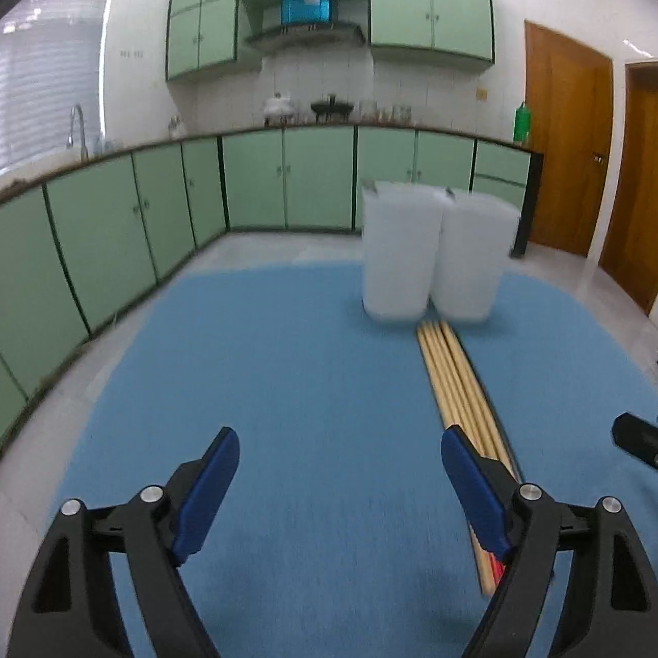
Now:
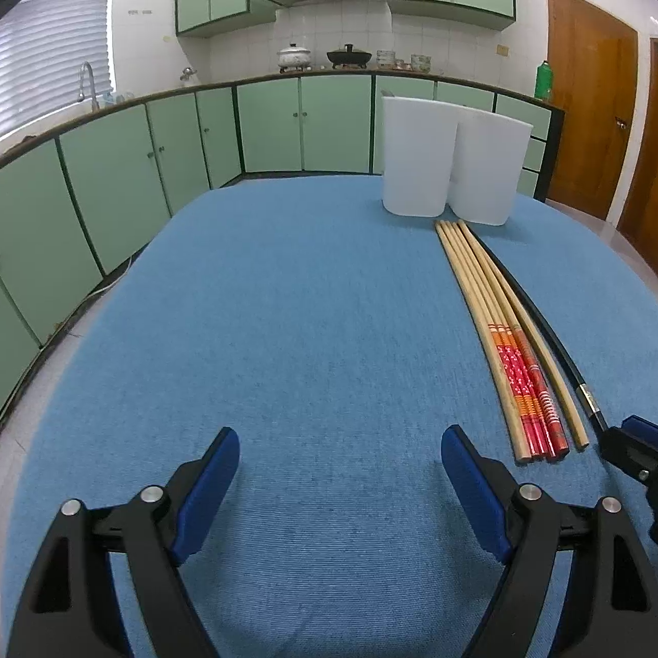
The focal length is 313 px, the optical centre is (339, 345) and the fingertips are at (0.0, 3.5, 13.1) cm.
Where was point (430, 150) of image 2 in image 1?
[411, 251]
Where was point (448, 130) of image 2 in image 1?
[430, 229]
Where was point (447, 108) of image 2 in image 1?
[429, 205]
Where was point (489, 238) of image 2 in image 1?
[470, 339]
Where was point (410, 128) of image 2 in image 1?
[393, 230]
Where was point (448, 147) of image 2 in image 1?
[430, 246]
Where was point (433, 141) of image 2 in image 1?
[414, 241]
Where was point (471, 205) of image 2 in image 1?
[453, 299]
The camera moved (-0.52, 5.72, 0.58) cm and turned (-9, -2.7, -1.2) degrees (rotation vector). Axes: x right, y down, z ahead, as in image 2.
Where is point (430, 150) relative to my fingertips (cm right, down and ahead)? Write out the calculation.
Same point in image 1: (411, 251)
Lens distortion: too large to triangulate
Depth by eye: about 23.8 cm
Right of the camera: about 8.4 cm
Down from the camera: about -17.9 cm
From the fingertips = (right, down, depth) - fingertips = (8.4, -17.9, 23.8) - (0.0, 3.5, 13.1) = (8.4, -21.4, 10.7) cm
Between the fingers? no
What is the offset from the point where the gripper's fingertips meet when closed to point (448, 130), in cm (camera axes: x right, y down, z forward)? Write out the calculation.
Same point in image 1: (430, 229)
Lens distortion: too large to triangulate
Depth by eye: about 22.1 cm
Right of the camera: about 9.8 cm
Down from the camera: about -19.4 cm
From the fingertips = (right, down, depth) - fingertips = (9.8, -19.4, 22.1) - (0.0, 3.5, 13.1) = (9.8, -22.9, 9.0) cm
Between the fingers? no
